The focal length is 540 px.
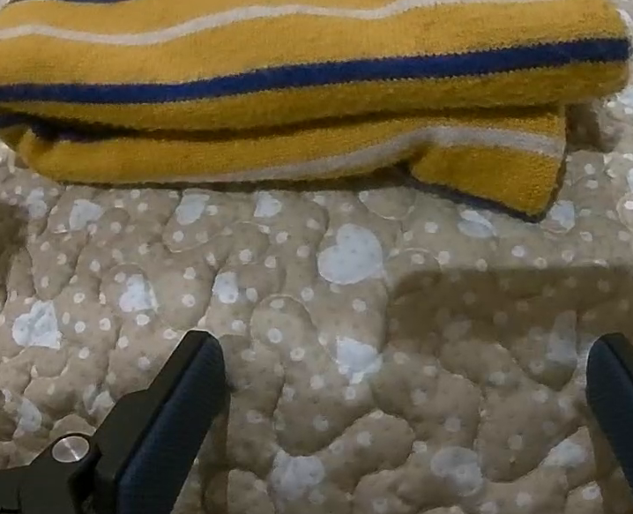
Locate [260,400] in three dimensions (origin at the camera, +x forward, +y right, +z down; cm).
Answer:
(13.4, -1.5, 3.7)

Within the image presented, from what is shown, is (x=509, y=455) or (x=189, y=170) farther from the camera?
(x=189, y=170)

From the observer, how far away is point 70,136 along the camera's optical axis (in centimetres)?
16.9

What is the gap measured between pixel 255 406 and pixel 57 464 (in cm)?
6.3

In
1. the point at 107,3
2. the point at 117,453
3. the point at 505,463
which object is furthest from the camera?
the point at 107,3

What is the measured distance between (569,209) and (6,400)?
0.179m

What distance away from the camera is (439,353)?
133 millimetres

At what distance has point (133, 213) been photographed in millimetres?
170

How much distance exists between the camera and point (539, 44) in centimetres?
11.5

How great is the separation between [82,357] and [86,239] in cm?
4.2

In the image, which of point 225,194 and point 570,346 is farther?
point 225,194

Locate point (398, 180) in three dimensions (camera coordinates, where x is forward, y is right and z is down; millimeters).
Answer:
(163, 25, -23)

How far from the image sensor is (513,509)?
4.35 inches

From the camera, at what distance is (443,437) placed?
4.82 inches

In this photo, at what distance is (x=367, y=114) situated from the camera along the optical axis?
0.138 metres

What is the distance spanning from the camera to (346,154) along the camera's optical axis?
14.6 cm

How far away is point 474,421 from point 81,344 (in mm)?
110

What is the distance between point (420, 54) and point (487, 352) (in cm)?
7.7

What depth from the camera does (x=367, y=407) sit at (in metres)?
0.129

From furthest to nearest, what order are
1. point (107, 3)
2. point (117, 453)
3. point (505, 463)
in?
1. point (107, 3)
2. point (505, 463)
3. point (117, 453)

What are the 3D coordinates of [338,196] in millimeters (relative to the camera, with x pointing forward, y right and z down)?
(163, 7, -18)

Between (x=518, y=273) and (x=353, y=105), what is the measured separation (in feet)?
0.209

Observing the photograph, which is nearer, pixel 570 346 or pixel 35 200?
pixel 570 346
